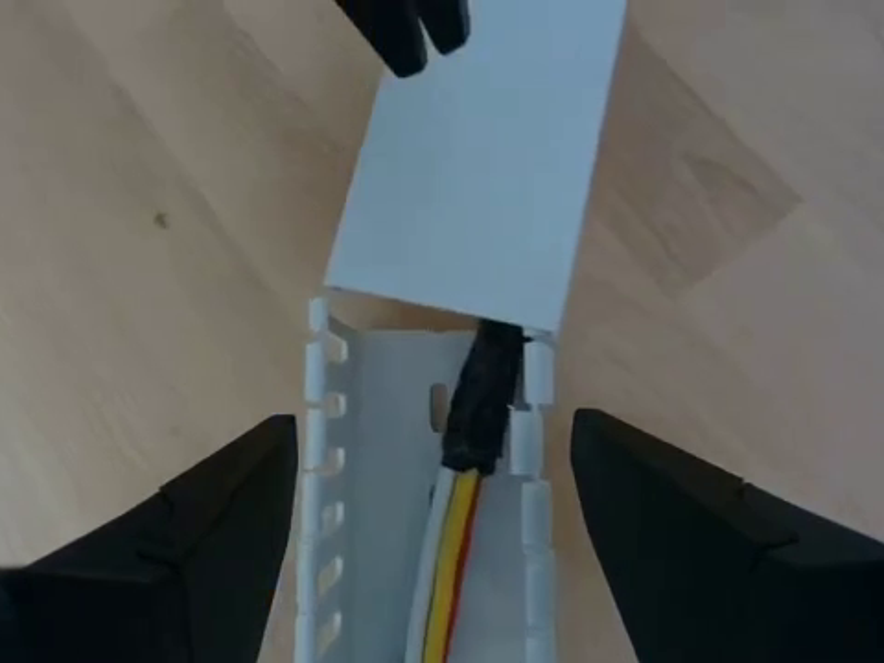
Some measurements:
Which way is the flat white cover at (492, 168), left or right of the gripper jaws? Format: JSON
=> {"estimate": "right"}
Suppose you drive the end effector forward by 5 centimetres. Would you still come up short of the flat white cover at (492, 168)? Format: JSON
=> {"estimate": false}
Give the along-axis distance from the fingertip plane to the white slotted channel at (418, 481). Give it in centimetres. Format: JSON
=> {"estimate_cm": 4.2}
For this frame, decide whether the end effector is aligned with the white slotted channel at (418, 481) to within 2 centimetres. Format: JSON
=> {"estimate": false}
